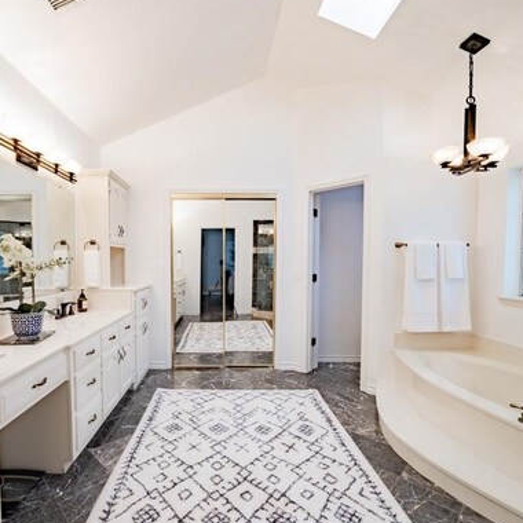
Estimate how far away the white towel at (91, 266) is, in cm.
290.8
